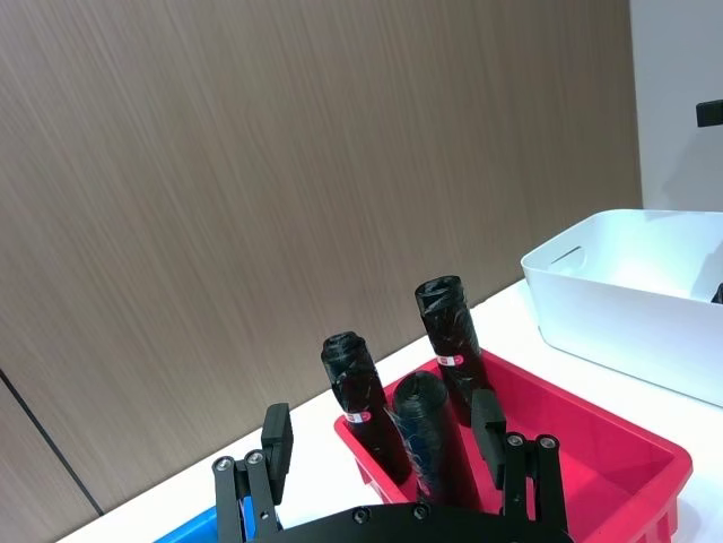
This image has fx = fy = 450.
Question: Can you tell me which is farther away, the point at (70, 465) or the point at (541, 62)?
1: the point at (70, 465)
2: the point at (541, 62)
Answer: 2: the point at (541, 62)

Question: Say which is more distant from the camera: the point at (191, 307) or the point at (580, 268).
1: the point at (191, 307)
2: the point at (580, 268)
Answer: 2: the point at (580, 268)

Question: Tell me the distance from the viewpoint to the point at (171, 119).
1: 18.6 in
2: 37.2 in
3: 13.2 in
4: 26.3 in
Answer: 1: 18.6 in

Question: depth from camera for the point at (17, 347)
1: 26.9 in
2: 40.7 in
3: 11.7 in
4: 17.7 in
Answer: 4: 17.7 in

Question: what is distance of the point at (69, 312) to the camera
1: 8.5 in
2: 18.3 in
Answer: 2: 18.3 in

